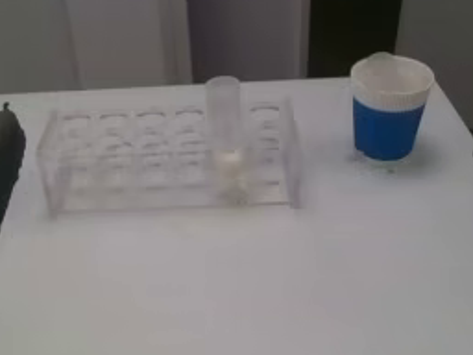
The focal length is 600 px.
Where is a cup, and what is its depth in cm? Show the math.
Pixel: (392, 80)
Endpoints: (371, 159), (397, 55)
Span in the image = √((397 − 371)² + (159 − 55)²) = 107 px
True span ≈ 10.4 cm
Distance from the camera = focal length × true span ÷ span in the image = 600 × 10.4 ÷ 107 = 58.3 cm
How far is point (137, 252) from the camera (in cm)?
52.6
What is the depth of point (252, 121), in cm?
58.0
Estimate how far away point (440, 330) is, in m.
0.443
